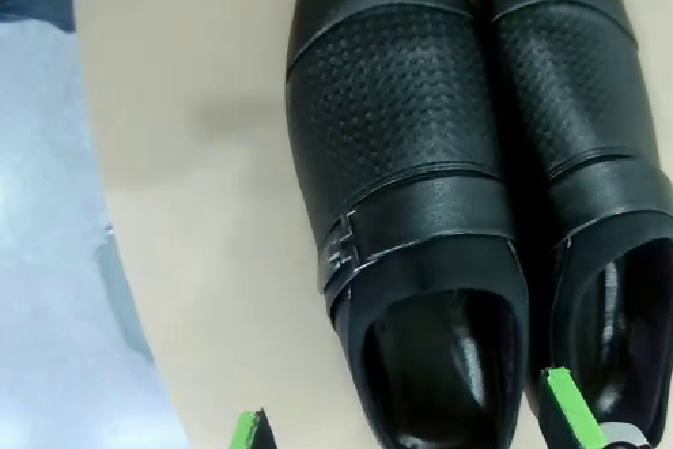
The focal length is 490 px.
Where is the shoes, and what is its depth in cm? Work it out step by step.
Location: (393, 113)
Edge pixels: (311, 227), (508, 190)
Size in the image = √((508 − 311)² + (227 − 190)²) = 200 px
Physical size ≈ 8.1 cm
Distance = focal length × physical size / size in the image = 490 × 8.1 / 200 = 19.8 cm
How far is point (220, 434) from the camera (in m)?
0.29
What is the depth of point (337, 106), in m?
0.19
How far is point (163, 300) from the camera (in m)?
0.27
